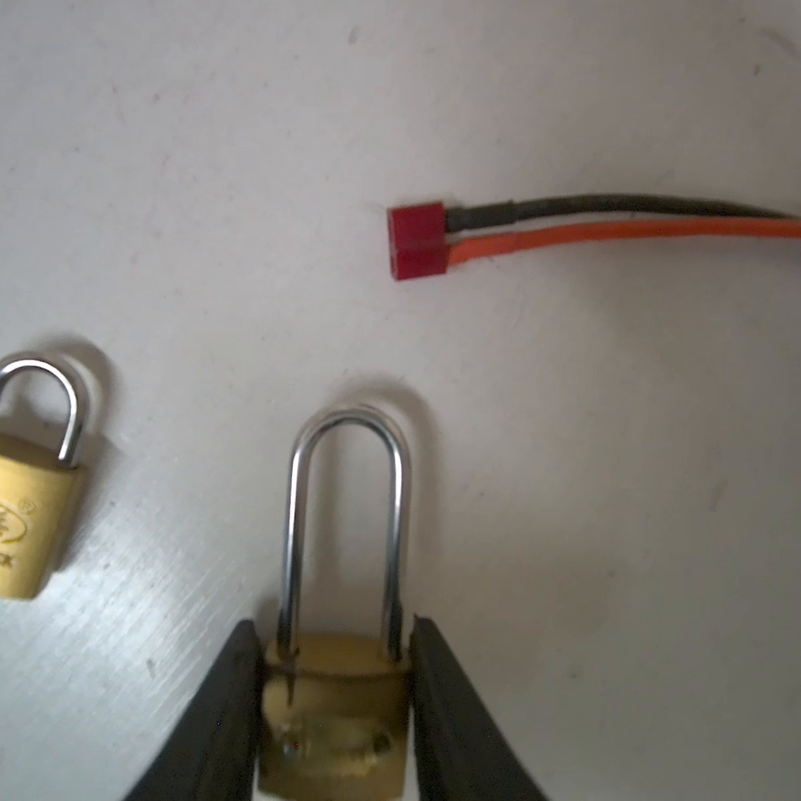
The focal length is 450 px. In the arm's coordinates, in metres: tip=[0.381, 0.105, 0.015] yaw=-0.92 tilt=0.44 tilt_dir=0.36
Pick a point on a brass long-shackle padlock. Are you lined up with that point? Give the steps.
Brass long-shackle padlock: pixel (335, 699)
Where the gripper would land: (332, 645)
Offset right in the picture ≈ -0.001 m
Offset up in the picture ≈ -0.003 m
Picture right, in the arm's axes = (cos(yaw), sin(yaw)) = (cos(-0.92), sin(-0.92)) = (0.606, -0.796)
Picture up, in the arm's axes = (-sin(yaw), cos(yaw)) = (0.796, 0.606)
Move = offset right × picture right + offset up × picture up = -0.001 × (0.606, -0.796) + (-0.003) × (0.796, 0.606) = (-0.003, -0.001) m
New position = tip + move = (0.381, 0.105) + (-0.003, -0.001) = (0.378, 0.104) m
Distance to move = √((-0.003)² + (-0.001)²) = 0.003 m
Lined up (within 0.02 m)? 0.003 < 0.02, so yes
